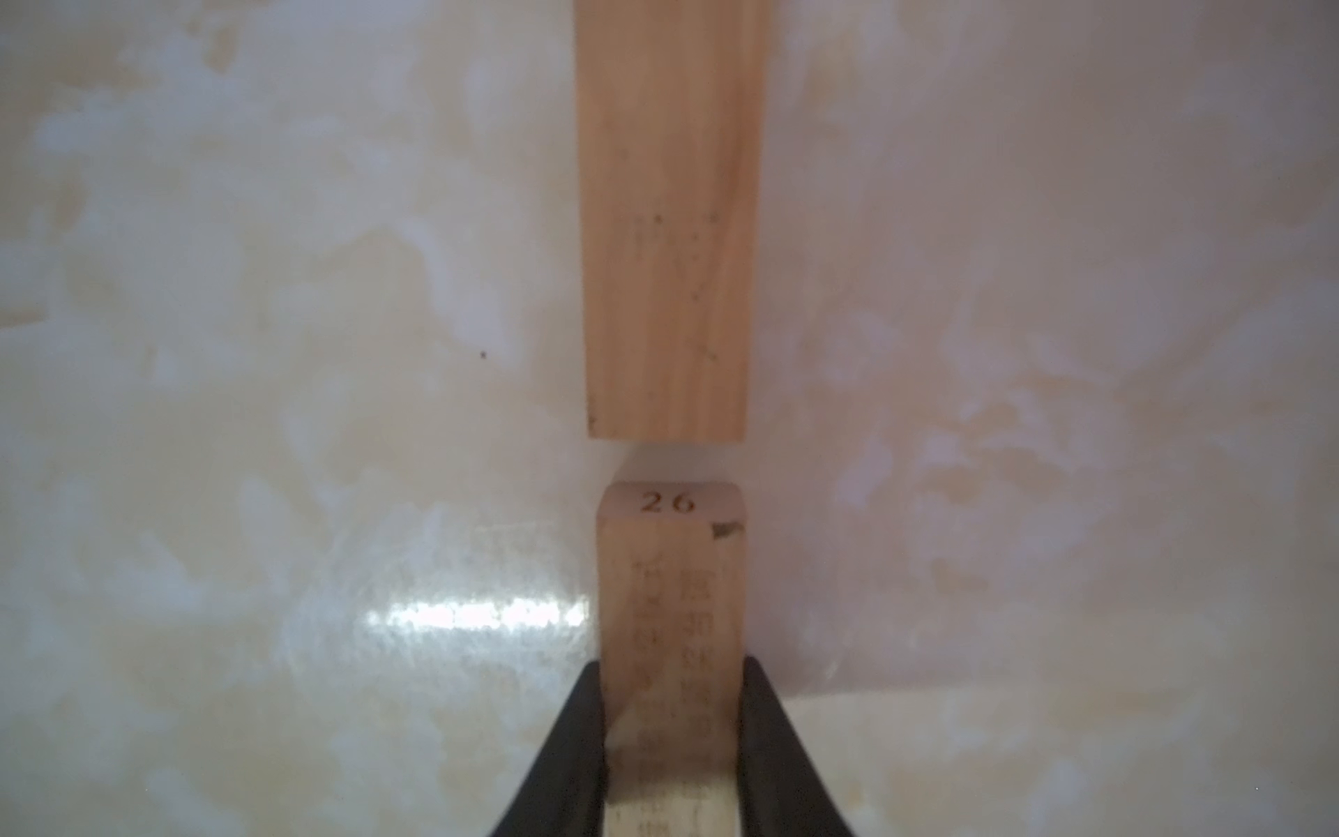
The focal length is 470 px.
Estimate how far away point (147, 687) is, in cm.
10.3
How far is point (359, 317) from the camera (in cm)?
8.1
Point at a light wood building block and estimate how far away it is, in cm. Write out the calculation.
Pixel: (670, 579)
Endpoints: (600, 660), (744, 658)
Span in pixels = √((744 - 600)² + (660 - 658)²) = 144 px
True span ≈ 2.4 cm
Depth = focal length × true span / span in pixels = 470 × 2.4 / 144 = 7.8 cm
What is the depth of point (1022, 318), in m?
0.08
